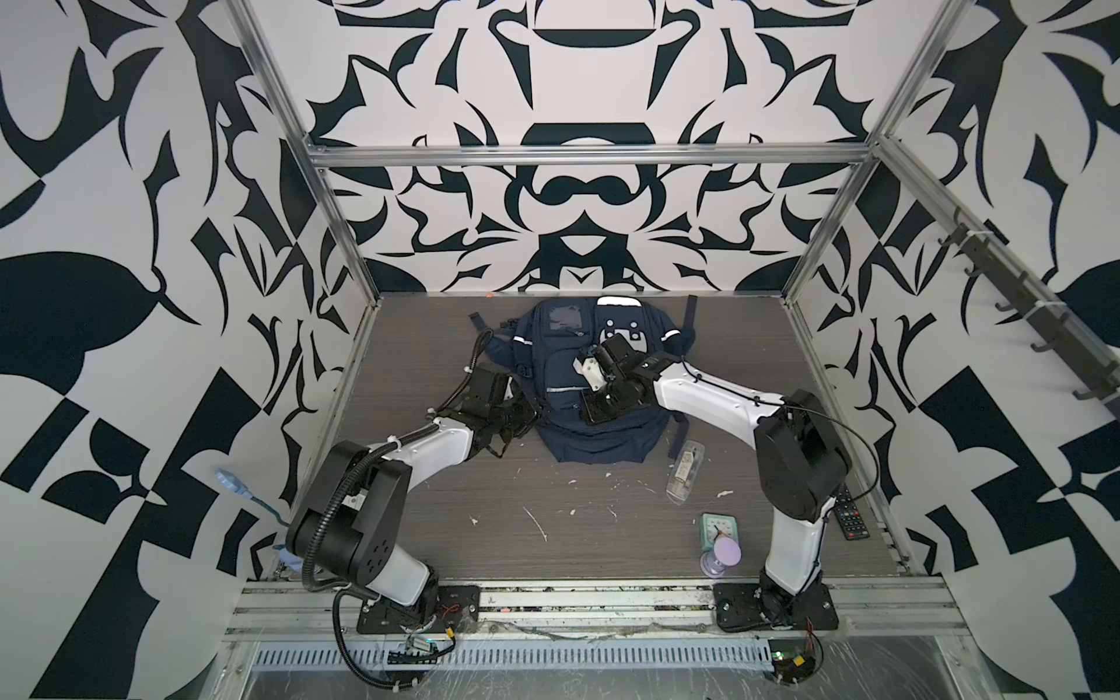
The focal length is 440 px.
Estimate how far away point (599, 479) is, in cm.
90.7
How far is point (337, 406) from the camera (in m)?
1.064
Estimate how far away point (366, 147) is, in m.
0.955
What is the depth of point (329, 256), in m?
1.078
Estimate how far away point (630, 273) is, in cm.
125.2
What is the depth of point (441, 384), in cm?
73.8
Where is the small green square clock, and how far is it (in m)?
(714, 526), 0.828 m
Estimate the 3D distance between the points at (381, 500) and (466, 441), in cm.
19.7
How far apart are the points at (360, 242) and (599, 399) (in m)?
0.770
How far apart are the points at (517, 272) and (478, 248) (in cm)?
12.9
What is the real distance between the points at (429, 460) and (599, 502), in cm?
42.9
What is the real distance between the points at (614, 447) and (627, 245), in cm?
54.8
